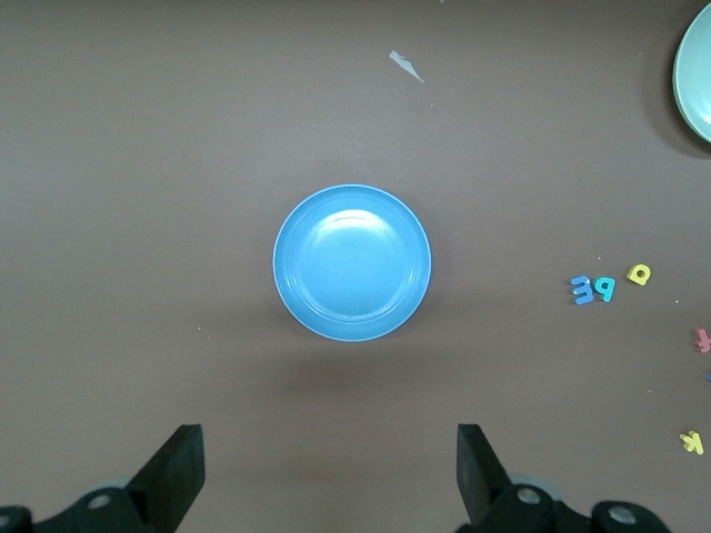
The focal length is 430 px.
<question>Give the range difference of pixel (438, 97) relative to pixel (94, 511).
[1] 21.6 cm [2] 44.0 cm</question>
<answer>2</answer>
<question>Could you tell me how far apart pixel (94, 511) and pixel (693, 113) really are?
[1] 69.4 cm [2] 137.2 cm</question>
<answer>1</answer>
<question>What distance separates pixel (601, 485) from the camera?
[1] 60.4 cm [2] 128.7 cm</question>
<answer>1</answer>
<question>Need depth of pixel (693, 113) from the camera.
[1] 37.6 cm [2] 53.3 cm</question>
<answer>2</answer>
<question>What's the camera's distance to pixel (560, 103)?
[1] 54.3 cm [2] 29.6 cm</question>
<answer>1</answer>
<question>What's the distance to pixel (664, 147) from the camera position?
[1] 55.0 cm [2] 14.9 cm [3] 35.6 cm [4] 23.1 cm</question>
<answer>1</answer>
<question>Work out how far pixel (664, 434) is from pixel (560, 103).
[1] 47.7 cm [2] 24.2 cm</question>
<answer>1</answer>
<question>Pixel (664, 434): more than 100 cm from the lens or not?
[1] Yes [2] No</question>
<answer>2</answer>
